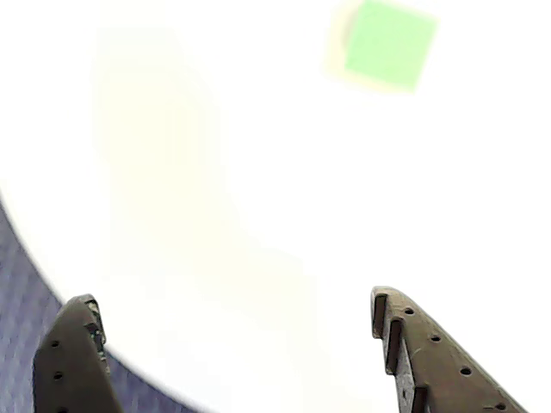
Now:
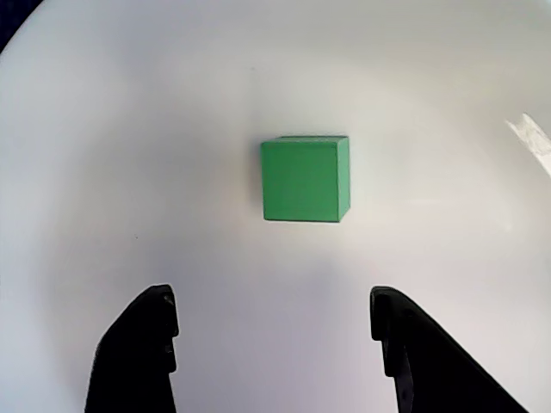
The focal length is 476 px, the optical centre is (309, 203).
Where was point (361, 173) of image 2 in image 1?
out of view
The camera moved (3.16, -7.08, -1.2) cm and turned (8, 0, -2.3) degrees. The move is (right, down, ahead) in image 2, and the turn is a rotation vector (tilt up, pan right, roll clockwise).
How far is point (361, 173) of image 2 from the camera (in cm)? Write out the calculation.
In image 1: out of view, so can't triangulate
Depth by eye ≈ 15.2 cm
